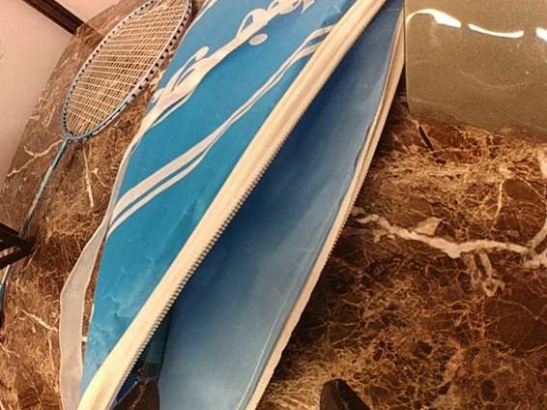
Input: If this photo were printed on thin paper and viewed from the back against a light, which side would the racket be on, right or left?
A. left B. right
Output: B
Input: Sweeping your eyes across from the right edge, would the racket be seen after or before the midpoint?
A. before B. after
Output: B
